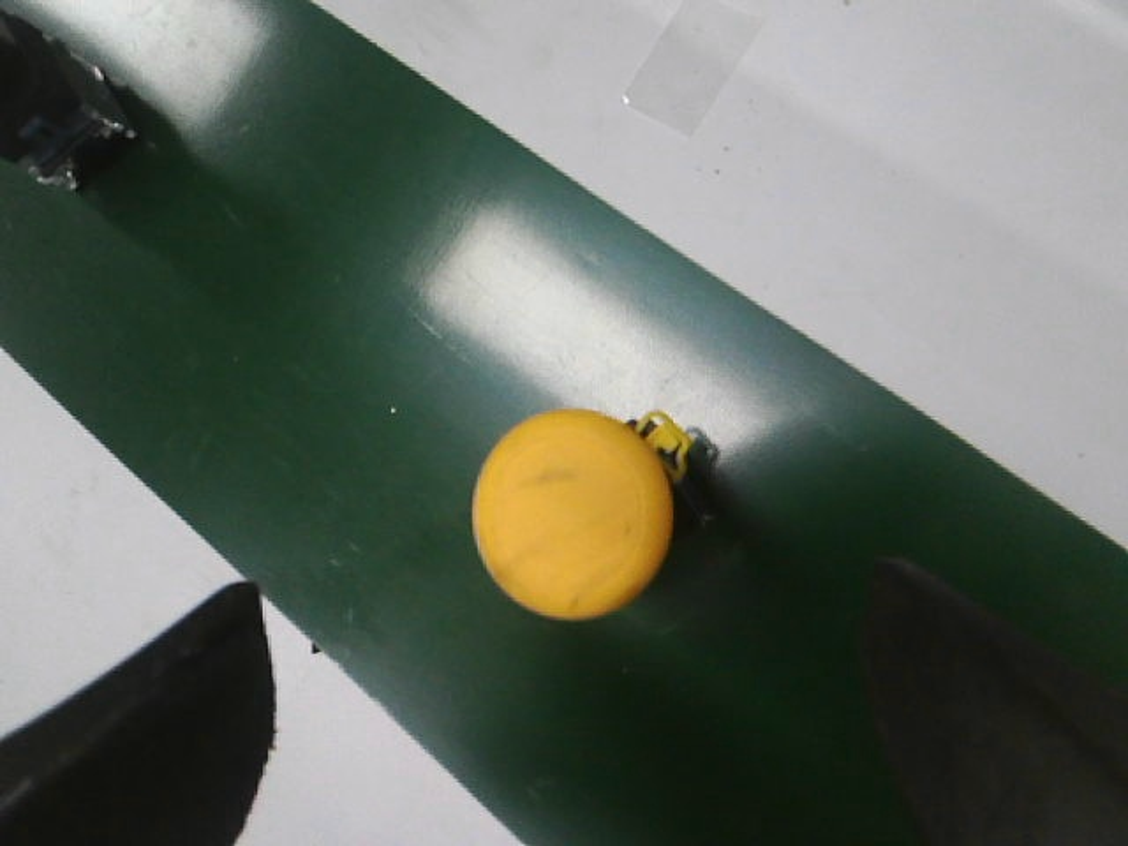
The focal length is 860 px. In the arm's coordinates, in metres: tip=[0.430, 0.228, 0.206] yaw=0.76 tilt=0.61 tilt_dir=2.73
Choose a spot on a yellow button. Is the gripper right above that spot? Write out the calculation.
Yellow button: at (573, 503)
Going straight down, the gripper lands at: (682, 605)
Gap right in the picture ≈ -0.008 m
Gap up in the picture ≈ 0.020 m
Picture right, in the arm's axes = (cos(yaw), sin(yaw)) = (cos(0.76), sin(0.76)) = (0.725, 0.689)
Picture up, in the arm's axes = (-sin(yaw), cos(yaw)) = (-0.689, 0.725)
Move = gap right × picture right + gap up × picture up = -0.008 × (0.725, 0.689) + 0.020 × (-0.689, 0.725) = (-0.020, 0.009) m
Target = tip + move = (0.430, 0.228) + (-0.020, 0.009) = (0.410, 0.237) m
Distance to move = √((-0.020)² + 0.009²) = 0.022 m
Lined up (within 0.02 m)? 0.022 ≥ 0.02, so no
